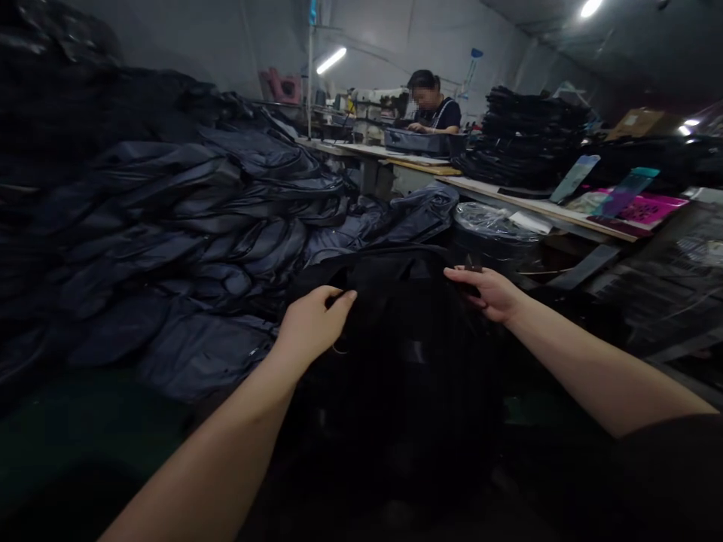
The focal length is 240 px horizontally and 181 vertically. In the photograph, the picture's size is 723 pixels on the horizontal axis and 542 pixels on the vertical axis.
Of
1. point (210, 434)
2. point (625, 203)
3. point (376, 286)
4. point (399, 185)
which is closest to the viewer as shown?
point (210, 434)

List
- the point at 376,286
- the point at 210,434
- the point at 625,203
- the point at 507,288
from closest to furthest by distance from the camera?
1. the point at 210,434
2. the point at 507,288
3. the point at 376,286
4. the point at 625,203

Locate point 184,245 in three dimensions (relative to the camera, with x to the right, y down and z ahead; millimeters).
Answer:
(-760, -147, 1139)

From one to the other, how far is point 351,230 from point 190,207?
700mm

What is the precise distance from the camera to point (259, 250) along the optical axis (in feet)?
3.613

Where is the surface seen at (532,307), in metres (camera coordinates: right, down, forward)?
(0.203, 0.057, 0.258)

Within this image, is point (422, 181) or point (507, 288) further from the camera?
point (422, 181)

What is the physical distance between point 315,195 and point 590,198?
3.670ft

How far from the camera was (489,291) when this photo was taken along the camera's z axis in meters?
0.272

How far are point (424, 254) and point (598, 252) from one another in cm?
83.0

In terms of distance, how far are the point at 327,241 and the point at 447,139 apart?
94.4 centimetres

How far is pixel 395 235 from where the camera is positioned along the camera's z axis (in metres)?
1.011

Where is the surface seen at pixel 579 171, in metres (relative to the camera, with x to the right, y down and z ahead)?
(0.743, -0.450, 0.735)

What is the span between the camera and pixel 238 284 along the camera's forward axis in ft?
3.508

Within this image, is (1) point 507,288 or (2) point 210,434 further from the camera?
(1) point 507,288

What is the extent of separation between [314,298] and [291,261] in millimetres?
895

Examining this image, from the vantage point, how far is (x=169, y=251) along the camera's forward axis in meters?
1.137

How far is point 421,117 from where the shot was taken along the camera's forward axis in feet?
5.617

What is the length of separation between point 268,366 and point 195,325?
90.3cm

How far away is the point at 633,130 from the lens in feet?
5.772

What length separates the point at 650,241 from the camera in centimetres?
100.7

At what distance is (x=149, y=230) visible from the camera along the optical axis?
3.777ft

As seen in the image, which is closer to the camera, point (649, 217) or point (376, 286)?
point (376, 286)
